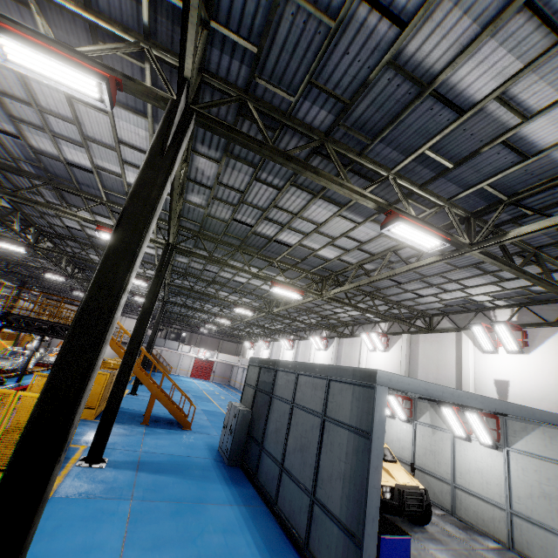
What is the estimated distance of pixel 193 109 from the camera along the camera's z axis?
4.89m

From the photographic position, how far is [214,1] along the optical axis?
170 inches

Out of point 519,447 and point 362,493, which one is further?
point 519,447

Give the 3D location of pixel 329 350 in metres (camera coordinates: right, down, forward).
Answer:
(4.66, 6.68, 25.91)

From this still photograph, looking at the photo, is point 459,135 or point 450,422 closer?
point 459,135

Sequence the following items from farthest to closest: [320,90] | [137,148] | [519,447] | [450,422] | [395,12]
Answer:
[450,422], [519,447], [137,148], [320,90], [395,12]

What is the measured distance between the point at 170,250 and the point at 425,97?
996 cm

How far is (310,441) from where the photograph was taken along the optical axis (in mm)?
7887

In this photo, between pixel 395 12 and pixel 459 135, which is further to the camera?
pixel 459 135

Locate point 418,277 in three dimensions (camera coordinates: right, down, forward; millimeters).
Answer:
(6176, -58, 12391)

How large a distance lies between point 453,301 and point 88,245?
69.8ft

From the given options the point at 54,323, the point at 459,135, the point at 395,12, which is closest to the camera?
the point at 395,12

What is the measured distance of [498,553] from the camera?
8594 mm

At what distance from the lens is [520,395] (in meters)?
11.7

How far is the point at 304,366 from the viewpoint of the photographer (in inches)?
369

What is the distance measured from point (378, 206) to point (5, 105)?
32.9ft

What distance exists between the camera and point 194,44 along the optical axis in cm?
402

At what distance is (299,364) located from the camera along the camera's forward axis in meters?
9.78

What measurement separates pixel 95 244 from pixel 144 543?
15964 millimetres

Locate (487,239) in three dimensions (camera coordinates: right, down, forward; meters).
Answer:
(5.24, -1.00, 7.00)

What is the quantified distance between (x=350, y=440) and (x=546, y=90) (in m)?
7.62

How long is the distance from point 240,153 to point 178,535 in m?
9.47

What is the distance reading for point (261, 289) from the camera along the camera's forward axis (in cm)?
1917
